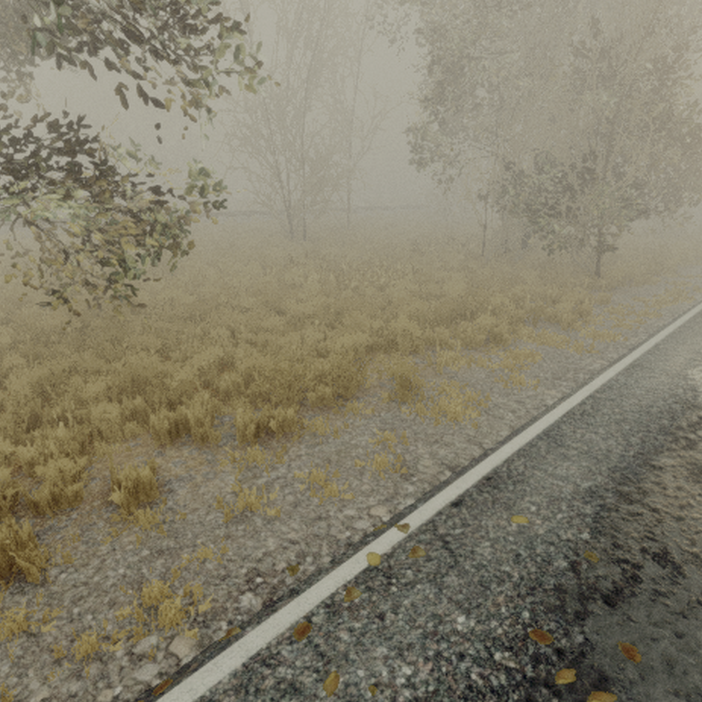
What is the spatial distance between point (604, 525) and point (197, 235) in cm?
2299

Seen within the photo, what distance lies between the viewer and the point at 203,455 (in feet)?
18.2

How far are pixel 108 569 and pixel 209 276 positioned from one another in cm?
1191

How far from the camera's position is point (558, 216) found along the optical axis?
15.4 metres

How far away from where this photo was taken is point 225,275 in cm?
1507

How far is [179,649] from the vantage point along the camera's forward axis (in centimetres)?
317

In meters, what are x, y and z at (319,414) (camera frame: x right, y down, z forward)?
(-0.43, 0.88, 6.58)

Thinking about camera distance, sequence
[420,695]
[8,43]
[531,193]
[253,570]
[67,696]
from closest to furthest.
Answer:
[420,695] → [67,696] → [253,570] → [8,43] → [531,193]

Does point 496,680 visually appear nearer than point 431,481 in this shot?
Yes

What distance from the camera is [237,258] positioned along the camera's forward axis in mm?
17187

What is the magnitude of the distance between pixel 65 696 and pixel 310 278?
445 inches

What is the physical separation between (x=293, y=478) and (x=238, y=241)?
19148 millimetres

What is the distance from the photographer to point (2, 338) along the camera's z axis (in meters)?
8.46

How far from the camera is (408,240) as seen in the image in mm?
23085

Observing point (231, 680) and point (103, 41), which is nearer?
point (231, 680)

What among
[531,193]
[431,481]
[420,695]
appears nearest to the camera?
[420,695]

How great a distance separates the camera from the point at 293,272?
45.7 feet

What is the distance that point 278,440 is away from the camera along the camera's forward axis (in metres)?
5.90

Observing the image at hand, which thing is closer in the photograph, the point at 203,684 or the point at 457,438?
the point at 203,684

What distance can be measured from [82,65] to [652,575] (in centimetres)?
832

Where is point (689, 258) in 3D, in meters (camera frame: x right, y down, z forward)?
(13.61, -3.68, 19.38)

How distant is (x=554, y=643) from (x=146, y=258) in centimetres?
737
